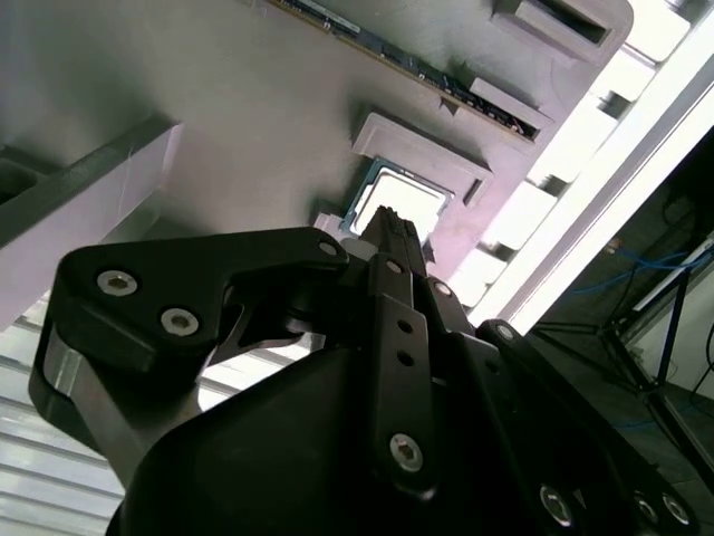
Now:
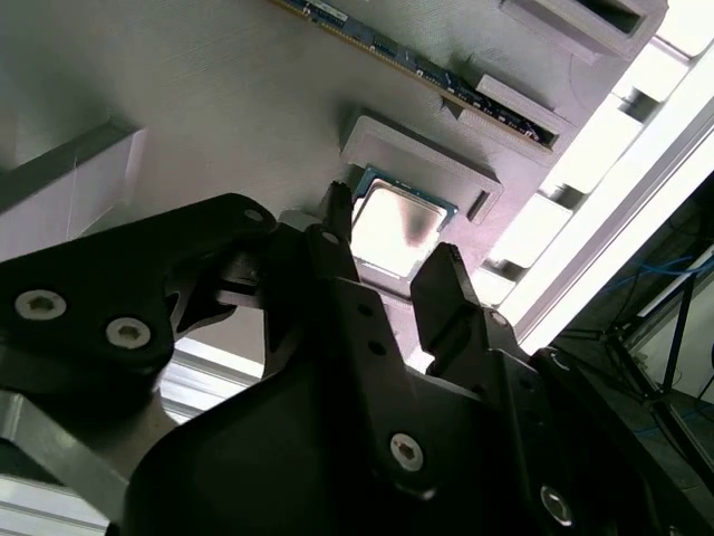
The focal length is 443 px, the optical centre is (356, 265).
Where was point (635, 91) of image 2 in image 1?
[610, 91]
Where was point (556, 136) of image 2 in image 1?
[538, 131]
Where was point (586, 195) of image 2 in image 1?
[568, 184]
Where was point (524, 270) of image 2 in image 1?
[515, 252]
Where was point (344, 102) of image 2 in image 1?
[355, 101]
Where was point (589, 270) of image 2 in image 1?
[573, 252]
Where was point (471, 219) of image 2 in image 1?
[466, 204]
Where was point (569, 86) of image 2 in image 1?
[551, 87]
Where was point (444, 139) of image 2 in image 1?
[443, 133]
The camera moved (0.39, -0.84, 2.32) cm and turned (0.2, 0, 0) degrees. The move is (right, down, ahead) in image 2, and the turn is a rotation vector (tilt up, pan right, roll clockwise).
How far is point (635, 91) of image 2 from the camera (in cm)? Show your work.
Match in image 1: (610, 91)
Lens distortion: small
Corrected for the turn = (610, 91) rotated by (-0.2, 0, 0) degrees = (610, 93)
Disparity in x = 610 - 635 = -25 px
Pixels from centre = 610 - 356 = 254 px
Depth = (focal length * move right - pixels from centre * move ahead) / disparity = (443 * 0.39 - 254 * 2.32) / (-25) = (172.77 - 589.28) / (-25) = -416.51 / (-25) = 16.7 cm
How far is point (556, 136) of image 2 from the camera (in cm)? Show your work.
Match in image 1: (538, 131)
Lens distortion: small
Corrected for the turn = (538, 131) rotated by (-0.2, 0, 0) degrees = (538, 133)
Disparity in x = 538 - 556 = -18 px
Pixels from centre = 538 - 356 = 182 px
Depth = (focal length * move right - pixels from centre * move ahead) / disparity = (443 * 0.39 - 182 * 2.32) / (-18) = (172.77 - 422.24) / (-18) = -249.47 / (-18) = 13.9 cm
